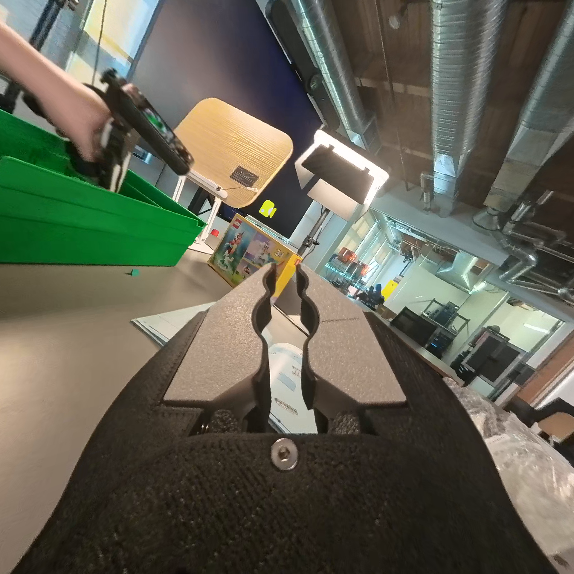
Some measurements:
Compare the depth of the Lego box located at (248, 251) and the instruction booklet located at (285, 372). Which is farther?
The Lego box

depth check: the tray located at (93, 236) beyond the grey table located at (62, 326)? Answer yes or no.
Yes

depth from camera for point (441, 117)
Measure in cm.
244.6 centimetres

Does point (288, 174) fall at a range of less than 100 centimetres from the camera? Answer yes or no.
No

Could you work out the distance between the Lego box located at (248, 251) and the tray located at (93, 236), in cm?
28.7 centimetres

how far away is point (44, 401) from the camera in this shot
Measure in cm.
15.1 centimetres

